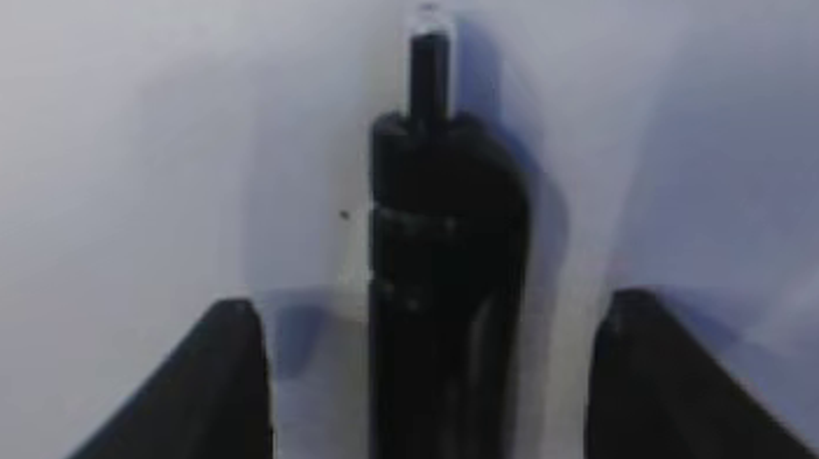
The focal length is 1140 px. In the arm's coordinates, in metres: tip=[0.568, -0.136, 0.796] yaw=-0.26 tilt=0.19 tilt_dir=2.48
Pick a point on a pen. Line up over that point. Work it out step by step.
Pen: pixel (449, 227)
Where the gripper would land: (424, 331)
Error right in the picture: about 0.003 m
Error up in the picture: about 0.014 m
Picture right, in the arm's axes = (cos(yaw), sin(yaw)) = (cos(-0.26), sin(-0.26)) = (0.966, -0.257)
Picture up, in the arm's axes = (-sin(yaw), cos(yaw)) = (0.257, 0.966)
Move = error right * picture right + error up * picture up = 0.003 * (0.966, -0.257) + 0.014 * (0.257, 0.966) = (0.006, 0.013) m
New position = tip + move = (0.568, -0.136) + (0.006, 0.013) = (0.574, -0.123) m
Length of the move = sqrt(0.006^2 + 0.013^2) = 0.014 m
Lined up before the move (within 0.02 m)? 0.014 < 0.02, so yes
